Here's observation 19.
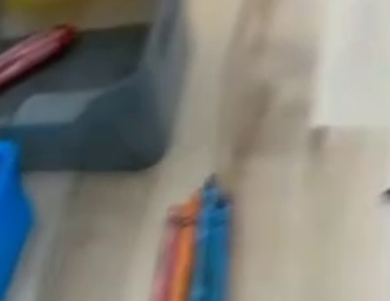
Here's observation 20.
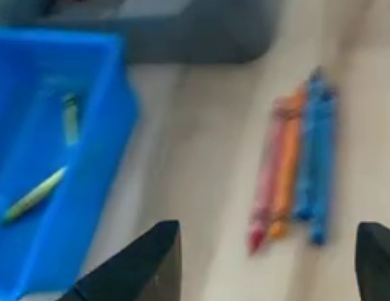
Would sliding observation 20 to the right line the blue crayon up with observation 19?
No
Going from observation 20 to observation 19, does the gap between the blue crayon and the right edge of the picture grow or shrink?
Grow
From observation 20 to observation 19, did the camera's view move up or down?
Up
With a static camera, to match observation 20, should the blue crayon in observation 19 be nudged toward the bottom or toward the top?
Toward the top
